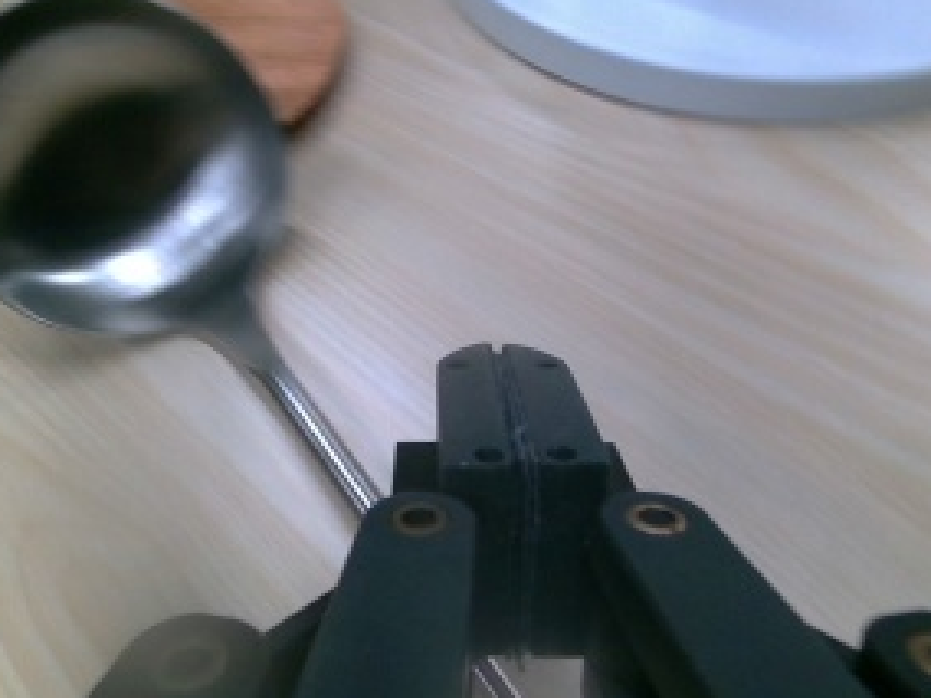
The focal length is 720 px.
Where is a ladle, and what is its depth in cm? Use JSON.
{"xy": [99, 139], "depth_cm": 15.6}
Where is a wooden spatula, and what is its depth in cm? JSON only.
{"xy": [273, 18], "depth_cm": 20.8}
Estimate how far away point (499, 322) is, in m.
0.16
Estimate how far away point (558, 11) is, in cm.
19.3
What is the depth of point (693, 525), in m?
0.07
